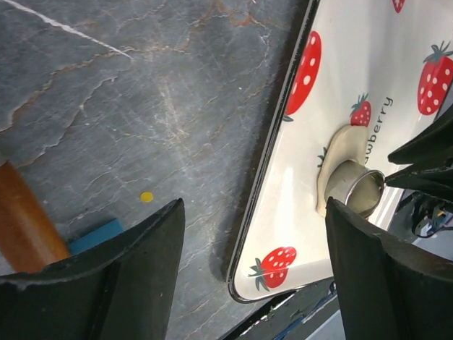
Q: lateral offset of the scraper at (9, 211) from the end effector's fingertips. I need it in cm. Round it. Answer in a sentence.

The side-to-side move that centers the gripper on the scraper at (9, 211) is 12 cm left.

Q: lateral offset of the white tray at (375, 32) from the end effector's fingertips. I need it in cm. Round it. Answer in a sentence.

The side-to-side move that centers the gripper on the white tray at (375, 32) is 11 cm right.

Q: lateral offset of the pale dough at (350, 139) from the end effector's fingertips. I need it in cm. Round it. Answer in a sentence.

The side-to-side move that centers the gripper on the pale dough at (350, 139) is 9 cm right.

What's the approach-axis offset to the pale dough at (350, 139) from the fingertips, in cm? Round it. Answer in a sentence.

Ignoring sideways offset, the pale dough at (350, 139) is ahead of the fingertips along the tool axis by 14 cm.

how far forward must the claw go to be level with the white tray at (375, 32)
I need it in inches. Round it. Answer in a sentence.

Counting only the direction the gripper points, the white tray at (375, 32) is ahead of the jaw tips by 8 in.

